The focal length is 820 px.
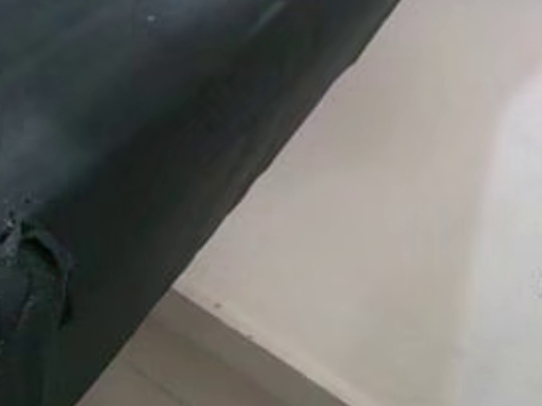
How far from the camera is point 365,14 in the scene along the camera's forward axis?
31.6cm

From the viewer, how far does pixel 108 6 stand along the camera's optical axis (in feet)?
0.71

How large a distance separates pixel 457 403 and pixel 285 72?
2.437 feet

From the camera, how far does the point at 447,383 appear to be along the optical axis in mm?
908

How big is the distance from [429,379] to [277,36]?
73.4 centimetres

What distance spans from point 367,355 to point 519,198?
0.31 meters

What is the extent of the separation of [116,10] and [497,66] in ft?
1.52

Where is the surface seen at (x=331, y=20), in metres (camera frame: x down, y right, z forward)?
(-0.063, 0.021, 0.284)

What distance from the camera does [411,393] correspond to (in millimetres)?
946

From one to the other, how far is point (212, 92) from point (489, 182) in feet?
1.72

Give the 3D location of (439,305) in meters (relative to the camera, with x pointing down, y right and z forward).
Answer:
(0.105, 0.171, 0.835)

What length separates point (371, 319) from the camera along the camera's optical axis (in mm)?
895

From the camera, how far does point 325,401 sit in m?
1.01

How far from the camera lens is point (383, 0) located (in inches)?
13.15

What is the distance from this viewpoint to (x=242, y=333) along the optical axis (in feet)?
3.30

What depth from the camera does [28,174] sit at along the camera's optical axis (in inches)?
6.71

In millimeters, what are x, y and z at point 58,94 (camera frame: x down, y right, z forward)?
(-25, -49, 188)
